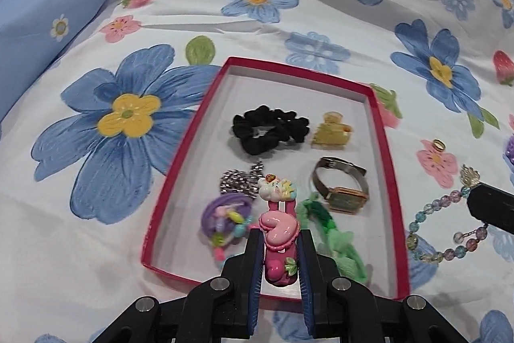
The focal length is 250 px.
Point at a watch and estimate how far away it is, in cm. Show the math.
Location: (342, 199)
Edge pixels: (312, 175), (368, 196)
Apparent span = sqrt((368 - 312)^2 + (196 - 175)^2) = 60 px
True span: about 5.8 cm
Distance = focal length * true span / apparent span = 250 * 5.8 / 60 = 24.2 cm
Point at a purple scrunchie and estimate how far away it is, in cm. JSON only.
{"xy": [224, 199], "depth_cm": 20.0}
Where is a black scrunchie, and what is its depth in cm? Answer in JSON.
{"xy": [289, 127], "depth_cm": 26.1}
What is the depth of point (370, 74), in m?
0.379
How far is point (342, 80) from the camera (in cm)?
32.8
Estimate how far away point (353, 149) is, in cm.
28.7
